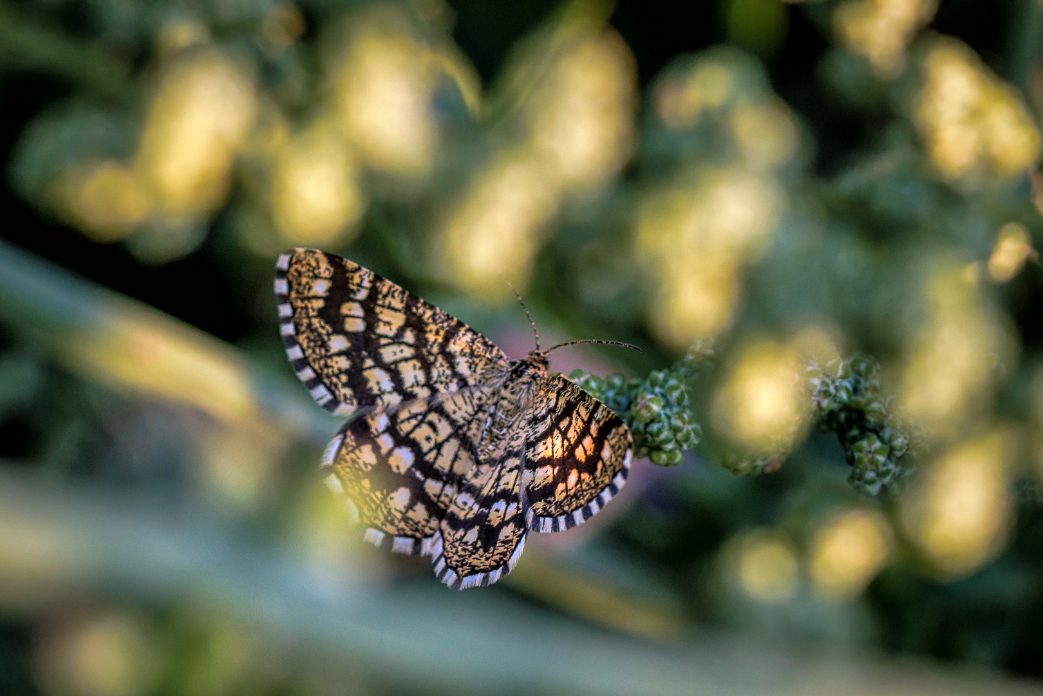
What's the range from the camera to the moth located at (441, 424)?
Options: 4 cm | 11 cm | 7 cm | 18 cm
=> 7 cm
